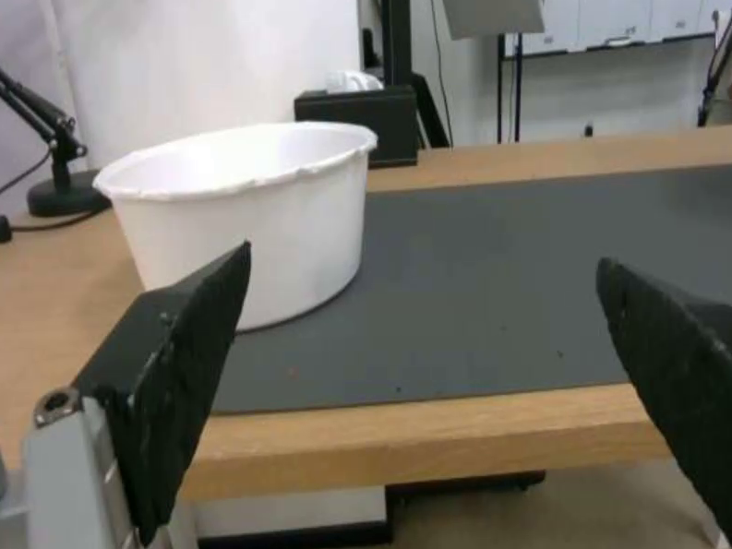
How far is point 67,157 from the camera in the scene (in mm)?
702

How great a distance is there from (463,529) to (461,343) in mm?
1000

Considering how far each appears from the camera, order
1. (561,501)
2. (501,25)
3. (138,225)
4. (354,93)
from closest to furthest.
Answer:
(138,225), (354,93), (561,501), (501,25)

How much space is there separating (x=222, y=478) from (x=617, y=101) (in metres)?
3.395

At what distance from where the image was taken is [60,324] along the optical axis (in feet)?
1.278

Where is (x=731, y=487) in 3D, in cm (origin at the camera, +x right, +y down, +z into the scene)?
(6.6, 2.9, 7.7)

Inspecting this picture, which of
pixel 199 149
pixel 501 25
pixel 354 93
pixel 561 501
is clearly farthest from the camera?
pixel 501 25

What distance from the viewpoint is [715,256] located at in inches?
14.41

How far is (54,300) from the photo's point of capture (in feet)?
1.418

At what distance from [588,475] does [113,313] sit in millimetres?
1294

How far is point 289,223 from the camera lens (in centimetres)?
32.3

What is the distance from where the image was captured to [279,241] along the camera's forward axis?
1.064 feet

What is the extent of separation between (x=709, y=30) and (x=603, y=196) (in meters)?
3.131

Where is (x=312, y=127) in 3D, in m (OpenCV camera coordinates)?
(-0.057, -0.118, 0.482)

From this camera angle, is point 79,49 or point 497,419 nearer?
point 497,419

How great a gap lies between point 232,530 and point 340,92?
0.891 metres

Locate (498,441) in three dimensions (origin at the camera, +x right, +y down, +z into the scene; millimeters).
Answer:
(74, 70, 248)

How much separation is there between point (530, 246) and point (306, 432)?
10.48 inches

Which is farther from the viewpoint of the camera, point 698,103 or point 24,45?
point 698,103

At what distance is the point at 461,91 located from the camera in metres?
2.966

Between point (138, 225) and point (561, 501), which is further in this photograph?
point (561, 501)

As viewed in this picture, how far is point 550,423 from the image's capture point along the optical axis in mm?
247

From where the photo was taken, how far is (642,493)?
3.934 ft
